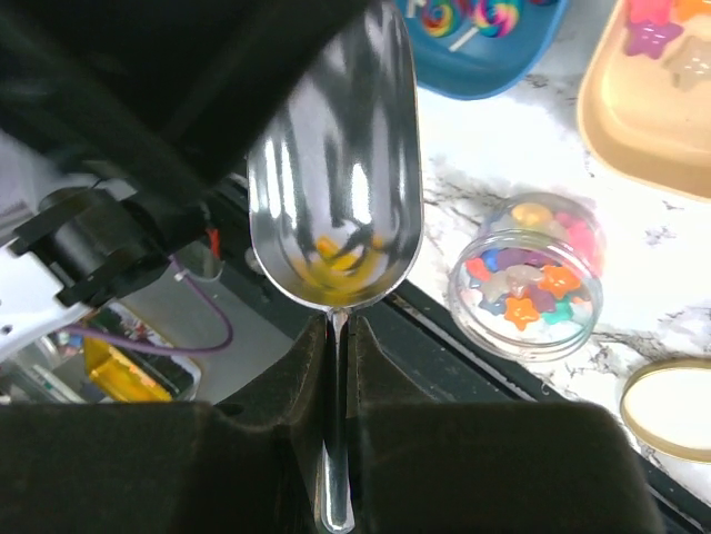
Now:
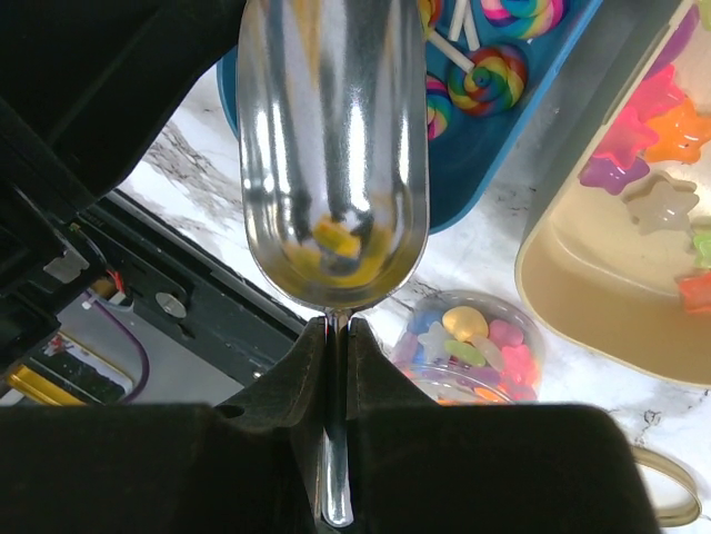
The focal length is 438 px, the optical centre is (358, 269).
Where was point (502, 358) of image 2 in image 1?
[569, 235]
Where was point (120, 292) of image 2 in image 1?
[214, 254]
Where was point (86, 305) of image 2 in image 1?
[178, 277]
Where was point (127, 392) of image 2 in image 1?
[196, 378]
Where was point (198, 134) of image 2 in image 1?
hidden
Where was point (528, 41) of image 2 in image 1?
out of view
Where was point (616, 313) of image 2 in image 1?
[667, 168]
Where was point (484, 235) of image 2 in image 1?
[546, 130]
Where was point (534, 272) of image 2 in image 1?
[592, 126]
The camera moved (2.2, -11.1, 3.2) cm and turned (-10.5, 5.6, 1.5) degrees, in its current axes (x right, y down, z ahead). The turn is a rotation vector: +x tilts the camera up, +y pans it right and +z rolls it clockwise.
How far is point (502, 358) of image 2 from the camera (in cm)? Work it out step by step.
Same point in image 1: (569, 235)
Lens distortion: small
Corrected for the turn = (569, 235) rotated by (10.5, -5.6, -1.5) degrees = (522, 150)
Disparity in y = 150 - 358 = -208 px
Pixels from centre = 150 - 269 = -119 px
Depth = (focal length * move down - pixels from centre * move ahead) / disparity = (438 * (-11.1) - (-119) * 3.2) / (-208) = (-4861.8 - (-380.8)) / (-208) = -4481 / (-208) = 21.5 cm
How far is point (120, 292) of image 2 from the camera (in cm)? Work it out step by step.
Same point in image 1: (214, 254)
Lens distortion: small
Corrected for the turn = (214, 254) rotated by (10.5, -5.6, -1.5) degrees = (159, 175)
Disparity in y = 175 - 292 = -117 px
Pixels from centre = 175 - 269 = -94 px
Depth = (focal length * move down - pixels from centre * move ahead) / disparity = (438 * (-11.1) - (-94) * 3.2) / (-117) = (-4861.8 - (-300.8)) / (-117) = -4561 / (-117) = 39.0 cm
